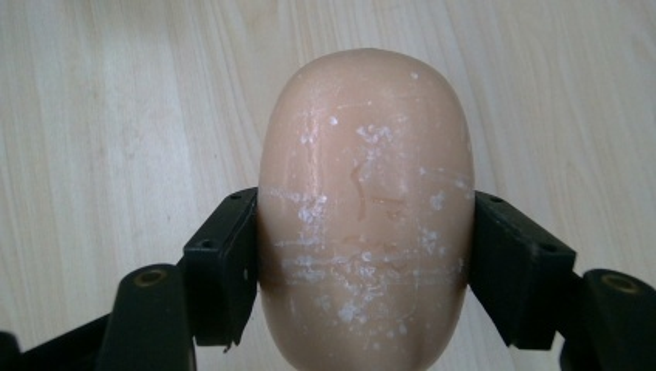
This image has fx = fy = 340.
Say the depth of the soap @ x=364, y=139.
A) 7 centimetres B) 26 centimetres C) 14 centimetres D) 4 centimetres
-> A)
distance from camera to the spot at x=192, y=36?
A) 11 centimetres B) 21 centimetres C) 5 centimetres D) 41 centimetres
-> B)
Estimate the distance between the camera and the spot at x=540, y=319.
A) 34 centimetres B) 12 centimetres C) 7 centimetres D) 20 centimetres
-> C)
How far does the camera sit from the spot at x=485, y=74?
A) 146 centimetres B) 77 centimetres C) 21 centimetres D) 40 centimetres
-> C)
